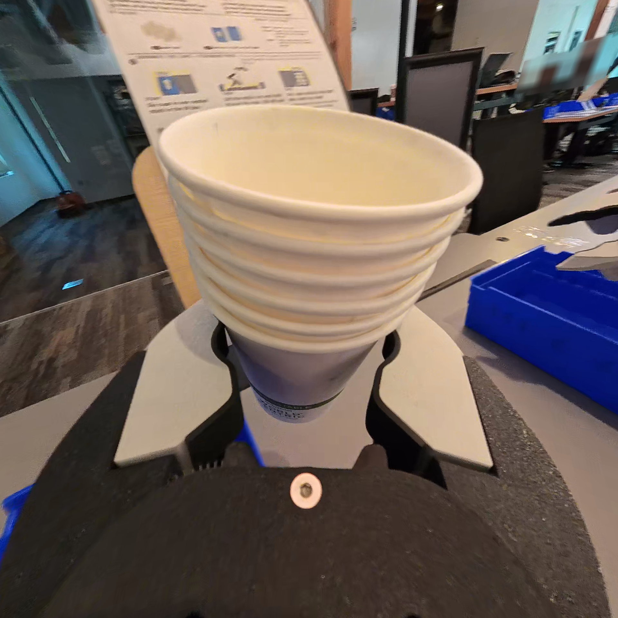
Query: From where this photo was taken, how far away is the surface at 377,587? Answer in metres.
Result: 0.039
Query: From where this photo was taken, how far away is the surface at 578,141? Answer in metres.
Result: 3.665
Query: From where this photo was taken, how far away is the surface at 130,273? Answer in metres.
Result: 2.603
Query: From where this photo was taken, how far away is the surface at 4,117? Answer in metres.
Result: 4.377
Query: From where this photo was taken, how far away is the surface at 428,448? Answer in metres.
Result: 0.061
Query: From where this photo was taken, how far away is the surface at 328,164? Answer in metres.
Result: 0.116
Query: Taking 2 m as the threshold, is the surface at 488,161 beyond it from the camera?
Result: no
